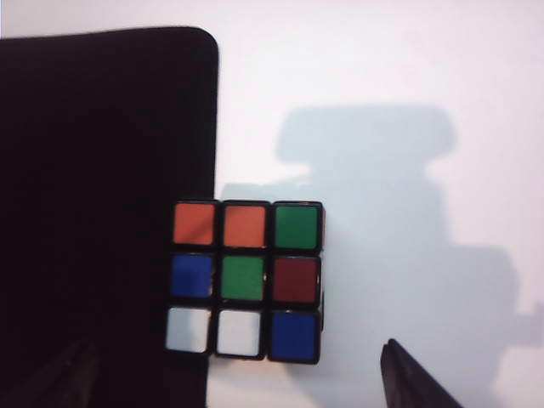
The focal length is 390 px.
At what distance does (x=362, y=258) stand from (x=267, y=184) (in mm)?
61

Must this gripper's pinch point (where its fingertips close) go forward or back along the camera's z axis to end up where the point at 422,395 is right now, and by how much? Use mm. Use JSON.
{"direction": "back", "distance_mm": 18}

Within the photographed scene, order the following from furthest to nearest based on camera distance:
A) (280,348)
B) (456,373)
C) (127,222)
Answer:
(127,222)
(456,373)
(280,348)

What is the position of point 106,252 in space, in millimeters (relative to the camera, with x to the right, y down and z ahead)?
(-91, 26, 208)

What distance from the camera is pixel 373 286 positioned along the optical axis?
7.53 inches

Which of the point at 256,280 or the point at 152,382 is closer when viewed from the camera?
the point at 256,280

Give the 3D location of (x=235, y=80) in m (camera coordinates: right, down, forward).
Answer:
(-0.022, -0.066, 0.207)

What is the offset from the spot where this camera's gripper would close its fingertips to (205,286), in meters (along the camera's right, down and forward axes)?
(-0.018, -0.006, 0.048)

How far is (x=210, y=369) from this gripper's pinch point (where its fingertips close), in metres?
0.12

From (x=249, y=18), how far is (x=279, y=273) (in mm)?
143

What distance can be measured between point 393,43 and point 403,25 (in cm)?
1.1

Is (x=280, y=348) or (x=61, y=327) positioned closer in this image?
(x=280, y=348)

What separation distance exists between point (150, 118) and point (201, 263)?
10.2 cm

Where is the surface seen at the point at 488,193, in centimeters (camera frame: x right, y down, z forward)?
(10.2, -0.5, 18.7)

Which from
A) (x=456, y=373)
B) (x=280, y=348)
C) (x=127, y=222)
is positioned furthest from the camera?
(x=127, y=222)

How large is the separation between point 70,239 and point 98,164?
43 millimetres

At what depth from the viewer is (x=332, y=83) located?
0.20 m

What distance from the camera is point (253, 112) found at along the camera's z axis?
0.672ft

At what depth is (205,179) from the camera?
203 millimetres

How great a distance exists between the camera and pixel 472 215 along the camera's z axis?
0.614 feet

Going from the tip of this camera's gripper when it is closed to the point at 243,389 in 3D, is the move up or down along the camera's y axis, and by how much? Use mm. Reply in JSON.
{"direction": "down", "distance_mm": 58}

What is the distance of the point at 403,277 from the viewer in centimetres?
19.0

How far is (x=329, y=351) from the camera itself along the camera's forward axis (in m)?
0.19

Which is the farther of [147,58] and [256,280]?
[147,58]

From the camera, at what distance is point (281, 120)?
20.2 cm

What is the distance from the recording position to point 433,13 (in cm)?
19.5

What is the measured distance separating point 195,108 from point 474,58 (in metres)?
0.14
